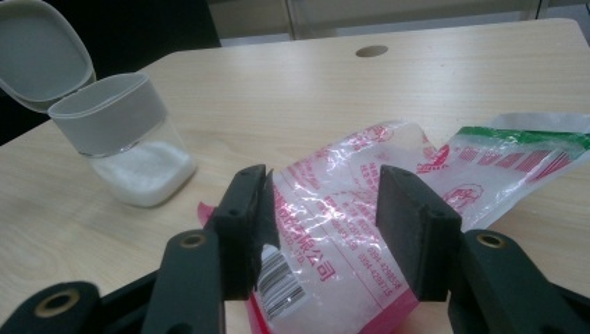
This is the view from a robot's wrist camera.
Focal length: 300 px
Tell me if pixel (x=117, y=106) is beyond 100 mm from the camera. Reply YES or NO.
YES
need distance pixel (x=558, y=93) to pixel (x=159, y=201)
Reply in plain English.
The 3D distance between pixel (x=558, y=93) and pixel (x=159, y=201) comes to 386 mm.
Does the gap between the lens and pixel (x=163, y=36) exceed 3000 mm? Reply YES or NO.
NO
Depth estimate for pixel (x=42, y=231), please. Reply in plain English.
Pixel (x=42, y=231) appears at a camera distance of 302 mm.
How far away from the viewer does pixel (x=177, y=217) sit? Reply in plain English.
The camera depth at pixel (x=177, y=217) is 269 mm.
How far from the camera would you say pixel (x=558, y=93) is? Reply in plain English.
The estimated depth of pixel (x=558, y=93) from the camera is 279 mm.
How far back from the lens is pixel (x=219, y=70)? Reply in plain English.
From the viewpoint of this photo, pixel (x=219, y=70) is 562 mm away.
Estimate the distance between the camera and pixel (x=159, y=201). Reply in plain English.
The camera sees pixel (x=159, y=201) at a depth of 285 mm.
